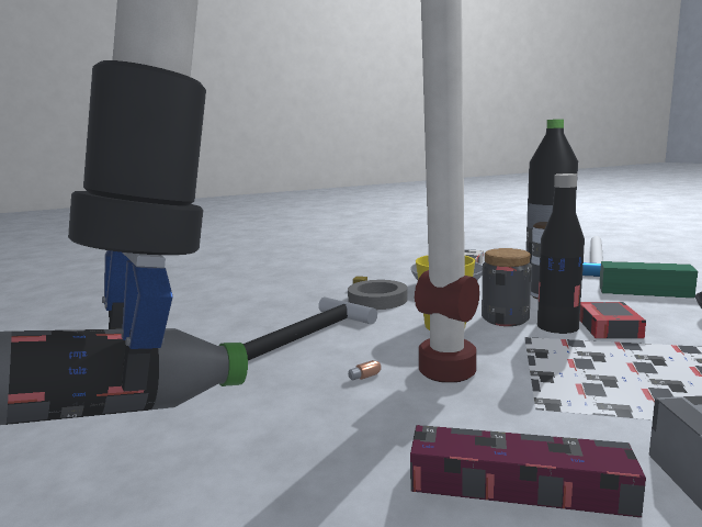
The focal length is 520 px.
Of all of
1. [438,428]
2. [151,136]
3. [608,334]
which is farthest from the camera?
[608,334]

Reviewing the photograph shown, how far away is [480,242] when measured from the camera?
141.7 cm

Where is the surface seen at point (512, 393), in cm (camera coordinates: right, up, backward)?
(18.8, -15.1, -60.2)

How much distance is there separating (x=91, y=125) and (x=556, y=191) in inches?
24.94

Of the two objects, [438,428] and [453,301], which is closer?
[438,428]

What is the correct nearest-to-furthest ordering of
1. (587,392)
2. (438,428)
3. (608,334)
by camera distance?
1. (438,428)
2. (587,392)
3. (608,334)

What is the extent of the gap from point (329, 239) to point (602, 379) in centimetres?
101.1

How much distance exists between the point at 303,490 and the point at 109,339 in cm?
23.4

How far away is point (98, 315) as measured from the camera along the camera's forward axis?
94.9cm

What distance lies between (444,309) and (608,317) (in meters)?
0.289

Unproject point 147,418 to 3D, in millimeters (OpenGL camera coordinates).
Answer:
(-229, -175, -584)

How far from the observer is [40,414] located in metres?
0.286

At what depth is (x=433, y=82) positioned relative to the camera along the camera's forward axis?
0.559m

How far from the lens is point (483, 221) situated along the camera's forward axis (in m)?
1.736

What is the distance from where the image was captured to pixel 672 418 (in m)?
0.439

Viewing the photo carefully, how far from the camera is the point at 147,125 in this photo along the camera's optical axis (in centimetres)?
28.0

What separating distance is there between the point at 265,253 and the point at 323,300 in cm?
54.6

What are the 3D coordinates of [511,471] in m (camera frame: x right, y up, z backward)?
(0.130, -0.168, -0.419)

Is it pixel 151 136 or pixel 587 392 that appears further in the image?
pixel 587 392

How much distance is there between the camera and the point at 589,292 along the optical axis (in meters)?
0.950

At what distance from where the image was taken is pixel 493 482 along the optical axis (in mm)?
425

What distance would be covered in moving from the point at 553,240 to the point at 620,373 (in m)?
0.203

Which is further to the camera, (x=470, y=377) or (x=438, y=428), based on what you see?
(x=470, y=377)
